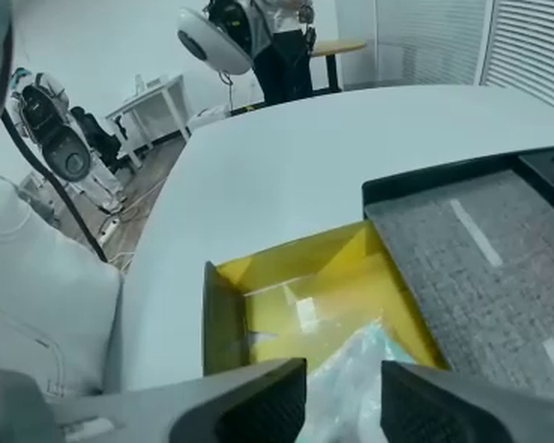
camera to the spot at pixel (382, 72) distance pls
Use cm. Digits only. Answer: 154.5
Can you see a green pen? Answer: Nope.
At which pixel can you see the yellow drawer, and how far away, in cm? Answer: (311, 277), 18.2 centimeters
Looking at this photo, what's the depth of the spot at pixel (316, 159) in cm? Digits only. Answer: 31.6
